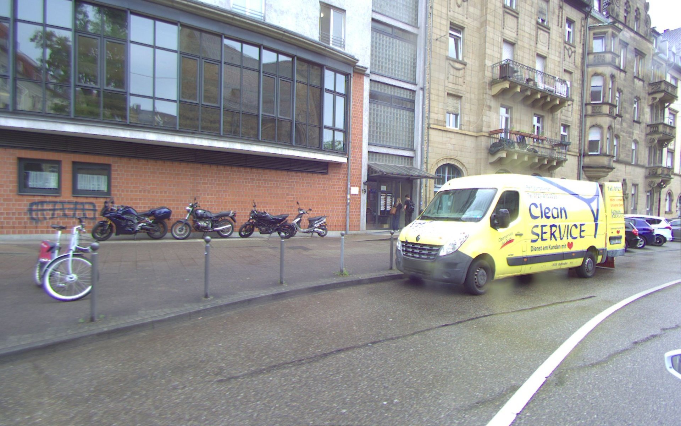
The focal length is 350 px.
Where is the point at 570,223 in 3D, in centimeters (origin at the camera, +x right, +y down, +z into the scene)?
(560, 19, 860)

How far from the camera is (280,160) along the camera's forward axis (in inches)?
556

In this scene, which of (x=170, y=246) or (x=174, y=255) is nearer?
(x=174, y=255)

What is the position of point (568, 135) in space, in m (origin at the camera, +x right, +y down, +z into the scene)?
(16.27, -5.56, 25.22)

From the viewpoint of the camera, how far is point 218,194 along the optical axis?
509 inches

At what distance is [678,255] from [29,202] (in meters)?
22.0

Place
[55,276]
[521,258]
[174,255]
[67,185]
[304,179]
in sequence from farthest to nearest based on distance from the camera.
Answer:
[304,179], [67,185], [174,255], [521,258], [55,276]

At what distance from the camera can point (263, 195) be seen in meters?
13.8

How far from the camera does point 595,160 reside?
25.8m

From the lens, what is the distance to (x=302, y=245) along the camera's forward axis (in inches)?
433

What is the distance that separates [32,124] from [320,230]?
31.1ft

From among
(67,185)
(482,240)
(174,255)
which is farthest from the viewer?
(67,185)

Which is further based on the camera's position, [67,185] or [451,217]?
[67,185]

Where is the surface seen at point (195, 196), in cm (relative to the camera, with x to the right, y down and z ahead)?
(-529, -65, 1254)

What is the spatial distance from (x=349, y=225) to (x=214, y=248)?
752 centimetres

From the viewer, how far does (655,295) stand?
6577 millimetres

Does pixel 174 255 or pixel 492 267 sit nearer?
pixel 492 267

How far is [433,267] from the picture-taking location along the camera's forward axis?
22.2ft

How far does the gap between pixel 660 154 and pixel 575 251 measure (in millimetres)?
36300

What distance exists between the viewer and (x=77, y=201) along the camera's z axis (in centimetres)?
1078

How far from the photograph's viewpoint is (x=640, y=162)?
31578 millimetres

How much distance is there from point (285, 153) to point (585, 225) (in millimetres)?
10349

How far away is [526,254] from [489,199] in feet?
5.16
